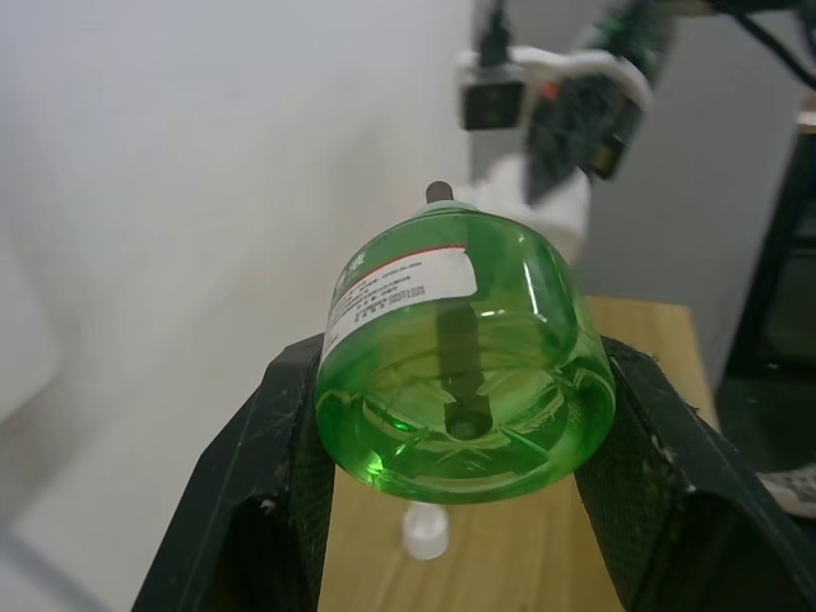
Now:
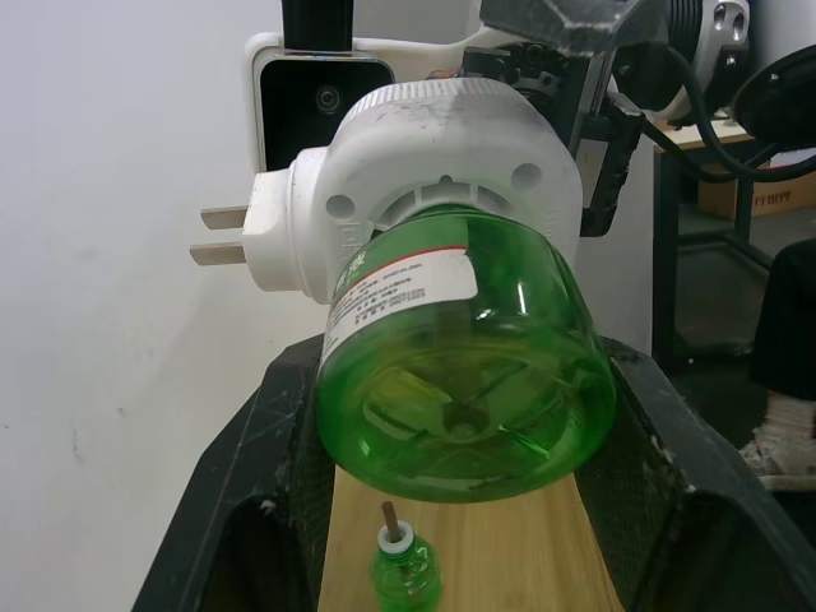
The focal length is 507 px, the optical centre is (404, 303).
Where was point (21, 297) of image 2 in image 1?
[188, 100]
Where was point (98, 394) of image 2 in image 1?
[229, 205]
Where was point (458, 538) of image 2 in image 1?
hidden
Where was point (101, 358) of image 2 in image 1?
[236, 175]
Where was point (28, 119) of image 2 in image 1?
out of view
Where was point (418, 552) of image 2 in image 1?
hidden
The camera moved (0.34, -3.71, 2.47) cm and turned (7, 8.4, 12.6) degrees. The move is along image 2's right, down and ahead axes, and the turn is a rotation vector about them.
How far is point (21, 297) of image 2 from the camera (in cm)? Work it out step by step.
In image 1: (188, 100)
Lens distortion: small
Without the rotation = (188, 100) rotated by (-7, -8.4, -12.6) degrees = (69, 217)
Parallax in y = 217 - 297 = -80 px
Pixels from centre = 217 - 303 = -86 px
Depth = (focal length · move down - pixels from centre · move ahead) / parallax = (507 · (-3.71) - (-86) · 2.47) / (-80) = (-1880.97 - (-212.42)) / (-80) = -1668.55 / (-80) = 20.9 cm
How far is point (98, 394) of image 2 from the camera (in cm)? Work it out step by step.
In image 1: (229, 205)
Lens distortion: small
Without the rotation = (229, 205) rotated by (-7, -8.4, -12.6) degrees = (132, 314)
Parallax in y = 314 - 394 = -80 px
Pixels from centre = 314 - 303 = 11 px
Depth = (focal length · move down - pixels from centre · move ahead) / parallax = (507 · (-3.71) - 11 · 2.47) / (-80) = (-1880.97 - 27.17) / (-80) = -1908.14 / (-80) = 23.9 cm
